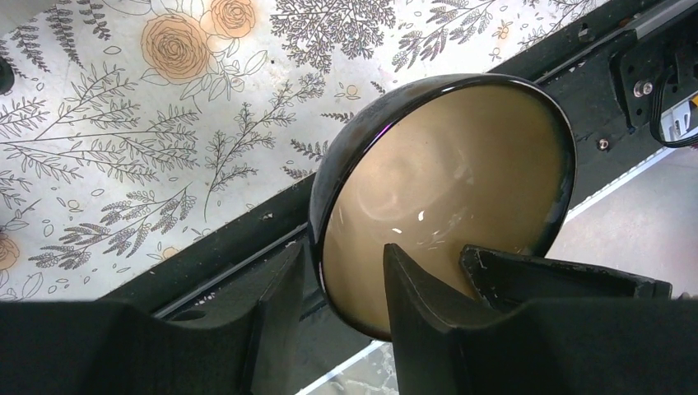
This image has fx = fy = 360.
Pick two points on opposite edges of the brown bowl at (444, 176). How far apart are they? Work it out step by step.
Physical span ~ 11.4 cm
Edge pixels: (311, 253), (569, 127)
Span in the image = sqrt((569 - 311)**2 + (253 - 127)**2) = 287 px
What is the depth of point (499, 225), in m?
0.184
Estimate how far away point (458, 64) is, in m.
0.268
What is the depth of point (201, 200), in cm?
24.6
